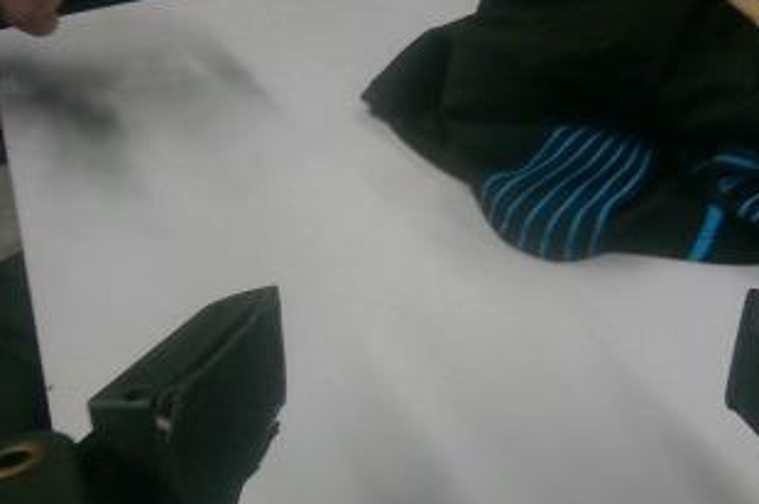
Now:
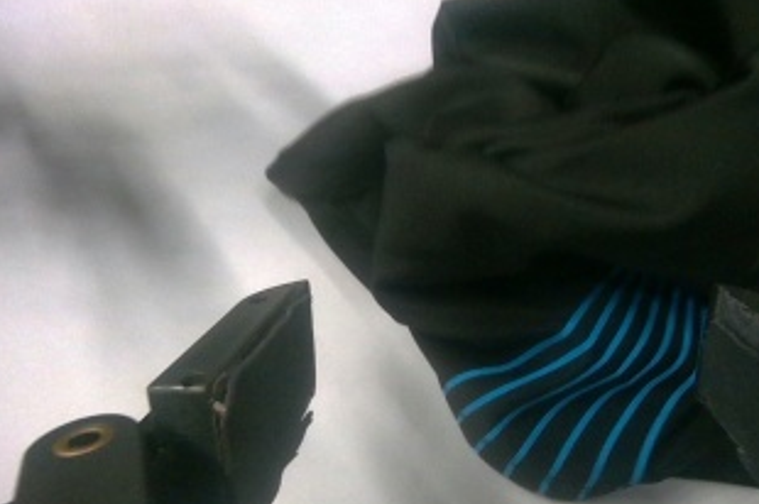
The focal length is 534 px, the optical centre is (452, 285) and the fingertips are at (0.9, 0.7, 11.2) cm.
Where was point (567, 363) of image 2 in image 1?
[554, 158]
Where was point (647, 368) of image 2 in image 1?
[606, 167]
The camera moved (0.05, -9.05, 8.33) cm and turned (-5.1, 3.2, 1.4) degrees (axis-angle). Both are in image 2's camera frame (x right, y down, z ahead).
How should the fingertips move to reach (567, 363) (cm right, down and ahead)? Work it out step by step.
In image 1: (554, 158)
Lens distortion: small
Without the rotation = (554, 158) rotated by (5.1, -3.2, -1.4) degrees = (522, 106)
Shift in y = 106 − 363 = -257 px
Pixels from centre = 106 − 285 = -179 px
Depth = (focal length × move down − pixels from centre × move ahead) / shift = (534 × (-9.05) − (-179) × 8.33) / (-257) = (-4832.7 − (-1491.07)) / (-257) = -3341.63 / (-257) = 13.0 cm
Right of the camera = (x − centre x) × depth / focal length = (567 − 452) × 13.0 / 534 = 2.8 cm
Down from the camera = (y − centre y) × depth / focal length = (363 − 285) × 13.0 / 534 = 1.9 cm
Offset = (right, down, depth) − fingertips = (2.8, 1.9, 13.0) − (0.9, 0.7, 11.2) = (1.9, 1.2, 1.8) cm
Between the fingers? maybe
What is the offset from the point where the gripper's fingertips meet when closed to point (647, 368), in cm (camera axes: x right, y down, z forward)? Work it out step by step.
In image 1: (606, 167)
Lens distortion: small
Without the rotation = (606, 167) rotated by (5.1, -3.2, -1.4) degrees = (574, 115)
Shift in y = 115 − 368 = -253 px
Pixels from centre = 115 − 285 = -170 px
Depth = (focal length × move down − pixels from centre × move ahead) / shift = (534 × (-9.05) − (-170) × 8.33) / (-253) = (-4832.7 − (-1416.1)) / (-253) = -3416.6 / (-253) = 13.5 cm
Right of the camera = (x − centre x) × depth / focal length = (647 − 452) × 13.5 / 534 = 4.9 cm
Down from the camera = (y − centre y) × depth / focal length = (368 − 285) × 13.5 / 534 = 2.1 cm
Offset = (right, down, depth) − fingertips = (4.9, 2.1, 13.5) − (0.9, 0.7, 11.2) = (4.0, 1.4, 2.3) cm
Between the fingers? no
